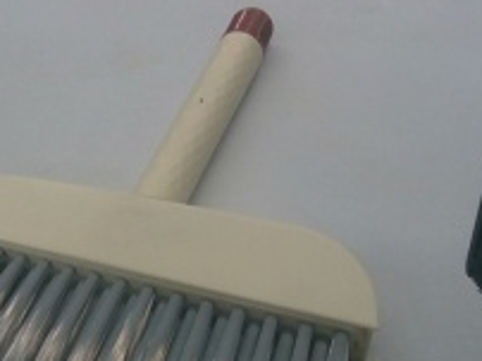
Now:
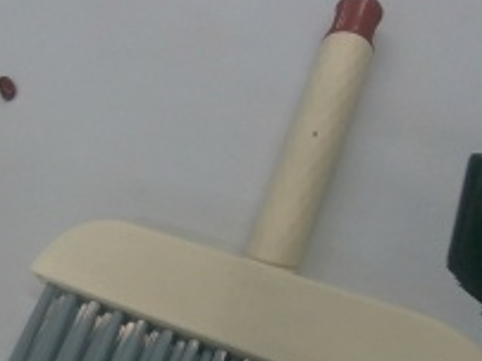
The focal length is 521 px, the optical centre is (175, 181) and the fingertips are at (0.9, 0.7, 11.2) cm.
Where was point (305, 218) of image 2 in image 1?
[190, 164]
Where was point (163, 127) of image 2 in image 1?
[74, 121]
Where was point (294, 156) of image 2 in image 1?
[182, 118]
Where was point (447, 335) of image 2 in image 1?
[315, 238]
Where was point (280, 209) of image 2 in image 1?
[167, 156]
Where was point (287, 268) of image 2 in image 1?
[171, 204]
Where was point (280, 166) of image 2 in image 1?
[171, 129]
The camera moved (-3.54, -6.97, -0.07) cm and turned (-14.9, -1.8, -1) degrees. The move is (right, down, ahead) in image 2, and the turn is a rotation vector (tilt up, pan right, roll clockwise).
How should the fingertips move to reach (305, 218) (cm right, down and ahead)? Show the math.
Match in image 1: (190, 164)
Lens distortion: small
Without the rotation = (190, 164) rotated by (14.9, 1.8, 1) degrees = (209, 24)
Disparity in y = 24 − 218 = -194 px
Pixels from centre = 24 − 181 = -157 px
Depth = (focal length × move down − pixels from centre × move ahead) ÷ disparity = (521 × (-6.97) − (-157) × (-0.07)) ÷ (-194) = (-3631.37 − 10.99) ÷ (-194) = -3642.36 ÷ (-194) = 18.8 cm
Right of the camera = (x − centre x) × depth ÷ focal length = (305 − 175) × 18.8 ÷ 521 = 4.7 cm
Down from the camera = (y − centre y) × depth ÷ focal length = (218 − 181) × 18.8 ÷ 521 = 1.3 cm
From the fingertips = (right, down, depth) − fingertips = (4.7, 1.3, 18.8) − (0.9, 0.7, 11.2) = (3.8, 0.6, 7.6) cm
Would closing now pinch that exact spot? no
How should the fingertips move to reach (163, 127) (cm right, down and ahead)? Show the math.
Match in image 1: (74, 121)
Lens distortion: small
Without the rotation = (74, 121) rotated by (14.9, 1.8, 1) degrees = (87, -25)
Disparity in y = -25 − 127 = -152 px
Pixels from centre = -25 − 181 = -206 px
Depth = (focal length × move down − pixels from centre × move ahead) ÷ disparity = (521 × (-6.97) − (-206) × (-0.07)) ÷ (-152) = (-3631.37 − 14.42) ÷ (-152) = -3645.79 ÷ (-152) = 24.0 cm
Right of the camera = (x − centre x) × depth ÷ focal length = (163 − 175) × 24.0 ÷ 521 = -0.6 cm
Down from the camera = (y − centre y) × depth ÷ focal length = (127 − 181) × 24.0 ÷ 521 = -2.5 cm
From the fingertips = (right, down, depth) − fingertips = (-0.6, -2.5, 24.0) − (0.9, 0.7, 11.2) = (-1.5, -3.2, 12.8) cm
Would closing now pinch that exact spot? no
